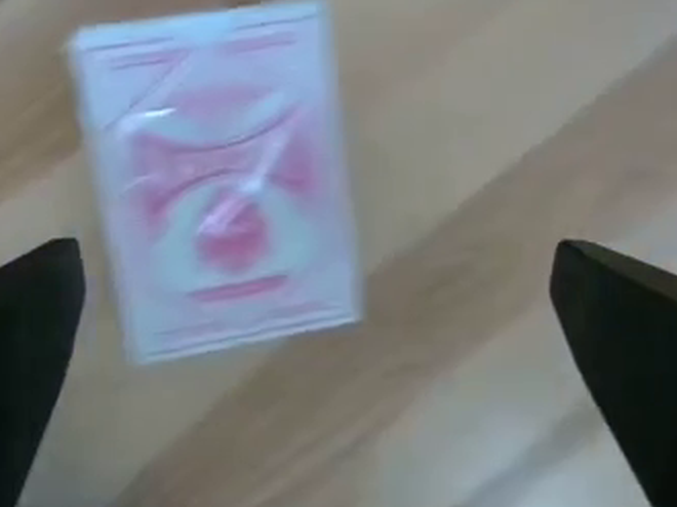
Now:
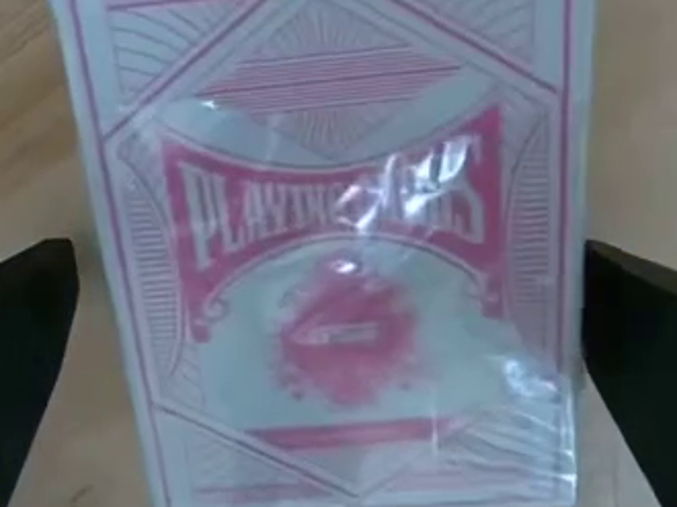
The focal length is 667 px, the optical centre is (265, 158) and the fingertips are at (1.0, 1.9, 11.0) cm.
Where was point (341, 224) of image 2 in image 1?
[225, 171]
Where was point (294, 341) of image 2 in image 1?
[205, 237]
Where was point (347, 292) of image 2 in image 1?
[231, 207]
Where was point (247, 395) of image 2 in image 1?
[181, 272]
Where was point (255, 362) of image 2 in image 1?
[184, 252]
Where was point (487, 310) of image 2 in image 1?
[301, 213]
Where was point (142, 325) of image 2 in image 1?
[125, 234]
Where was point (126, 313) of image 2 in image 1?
[120, 231]
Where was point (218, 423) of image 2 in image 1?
[166, 292]
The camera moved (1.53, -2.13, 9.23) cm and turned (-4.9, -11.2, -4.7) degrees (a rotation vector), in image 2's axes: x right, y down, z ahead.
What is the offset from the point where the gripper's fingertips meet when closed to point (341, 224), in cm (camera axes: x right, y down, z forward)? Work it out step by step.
In image 1: (225, 171)
Lens distortion: small
With the camera's turn undone = (225, 171) rotated by (4.9, 11.2, 4.7) degrees = (357, 116)
Shift in y = 116 - 224 = -108 px
Pixels from centre = 116 - 158 = -42 px
Depth = (focal length × move down - pixels from centre × move ahead) / shift = (667 × (-2.13) - (-42) × 9.23) / (-108) = (-1420.71 - (-387.66)) / (-108) = -1033.05 / (-108) = 9.6 cm
Right of the camera = (x - centre x) × depth / focal length = (341 - 265) × 9.6 / 667 = 1.1 cm
Down from the camera = (y - centre y) × depth / focal length = (224 - 158) × 9.6 / 667 = 0.9 cm
Offset = (right, down, depth) - fingertips = (1.1, 0.9, 9.6) - (1.0, 1.9, 11.0) = (0.1, -1.0, -1.4) cm
Would closing now pinch that exact spot? maybe
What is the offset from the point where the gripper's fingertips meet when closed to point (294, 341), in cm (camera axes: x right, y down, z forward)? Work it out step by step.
In image 1: (205, 237)
Lens distortion: small
With the camera's turn undone = (205, 237) rotated by (4.9, 11.2, 4.7) degrees = (332, 180)
Shift in y = 180 - 341 = -161 px
Pixels from centre = 180 - 158 = 22 px
Depth = (focal length × move down - pixels from centre × move ahead) / shift = (667 × (-2.13) - 22 × 9.23) / (-161) = (-1420.71 - 203.06) / (-161) = -1623.77 / (-161) = 10.1 cm
Right of the camera = (x - centre x) × depth / focal length = (294 - 265) × 10.1 / 667 = 0.4 cm
Down from the camera = (y - centre y) × depth / focal length = (341 - 158) × 10.1 / 667 = 2.8 cm
Offset = (right, down, depth) - fingertips = (0.4, 2.8, 10.1) - (1.0, 1.9, 11.0) = (-0.6, 0.9, -0.9) cm
Would closing now pinch that exact spot? yes
